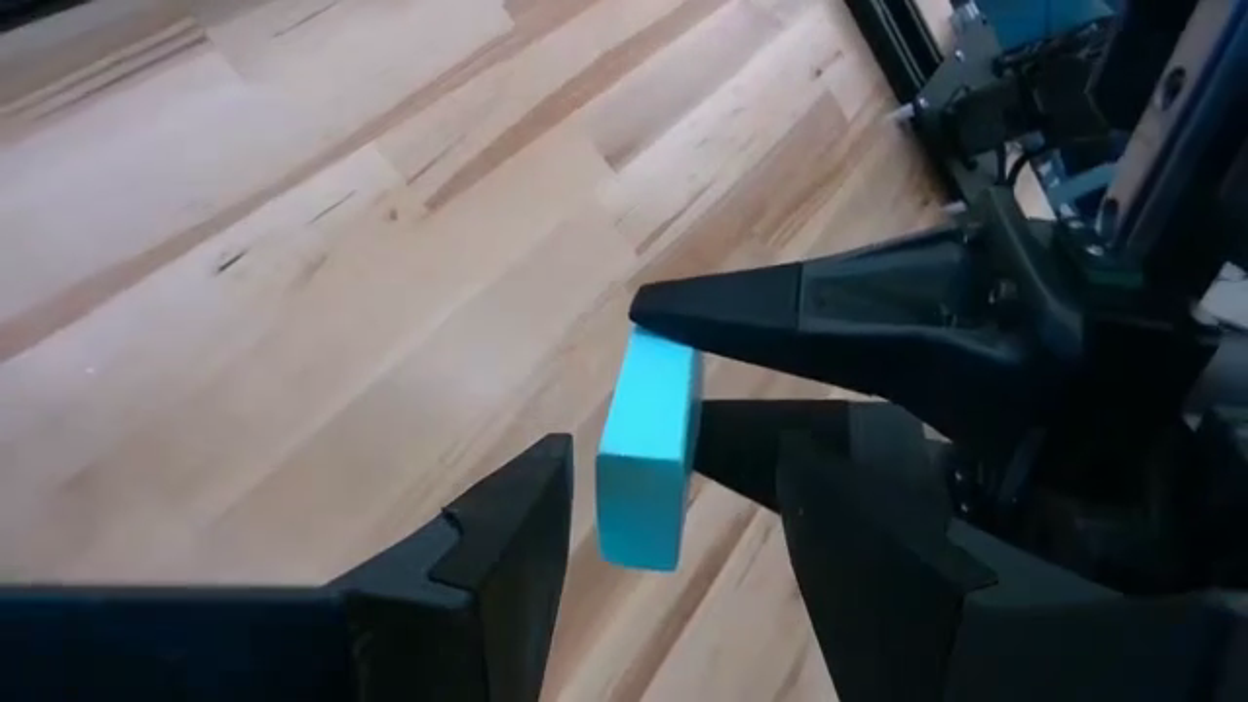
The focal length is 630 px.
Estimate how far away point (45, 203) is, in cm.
23.1
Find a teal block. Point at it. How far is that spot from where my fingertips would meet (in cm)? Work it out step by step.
Where the fingertips would meet: at (686, 467), depth ≈ 11.0 cm
Teal block: at (648, 465), depth ≈ 11.2 cm
Forward = object depth − fingertip depth = 11.2 − 11.0 = 0.2 cm
Right of the fingertips ≈ -0.7 cm
Down from the fingertips ≈ 0.0 cm
Distance = √(forward² + right² + down²) = √(0.2² + (-0.7)² + 0.0²) = 0.7 cm
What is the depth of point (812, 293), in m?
0.13
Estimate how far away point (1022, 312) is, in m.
0.12
